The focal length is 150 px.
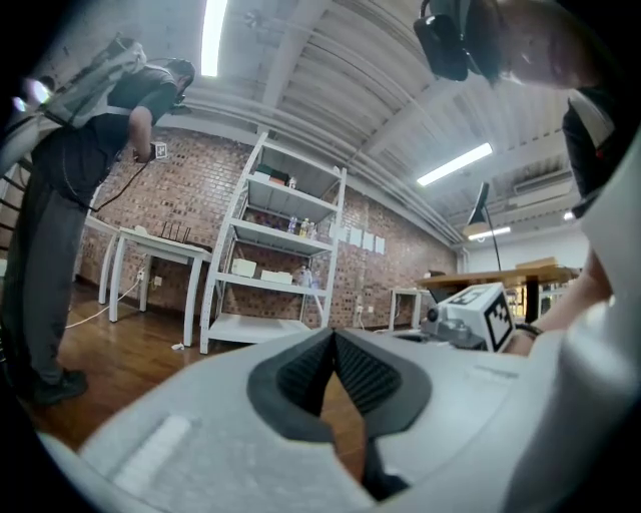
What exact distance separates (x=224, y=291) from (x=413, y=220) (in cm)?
359.6

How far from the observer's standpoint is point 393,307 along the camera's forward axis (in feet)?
7.479

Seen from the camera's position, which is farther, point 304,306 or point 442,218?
point 442,218

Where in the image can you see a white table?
(150, 249)

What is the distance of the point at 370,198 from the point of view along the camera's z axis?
8.083ft

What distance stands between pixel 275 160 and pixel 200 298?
1612 millimetres

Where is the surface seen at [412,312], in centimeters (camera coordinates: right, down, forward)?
(171.0, 109.5, 258.3)

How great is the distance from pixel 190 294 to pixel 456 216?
501.6 centimetres

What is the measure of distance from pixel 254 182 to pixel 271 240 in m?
0.558

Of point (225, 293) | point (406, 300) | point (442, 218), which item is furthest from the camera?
point (442, 218)

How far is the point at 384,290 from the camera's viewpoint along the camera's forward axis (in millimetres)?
2343

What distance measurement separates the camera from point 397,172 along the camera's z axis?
2434 millimetres

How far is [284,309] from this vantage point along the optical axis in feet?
5.309

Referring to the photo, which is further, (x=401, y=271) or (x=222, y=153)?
(x=401, y=271)

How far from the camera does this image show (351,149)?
1.759m

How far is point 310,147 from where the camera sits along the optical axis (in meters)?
2.025

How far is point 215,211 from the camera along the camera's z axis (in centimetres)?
142.9

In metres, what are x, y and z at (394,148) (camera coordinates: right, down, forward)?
(1.110, -1.686, 1.967)
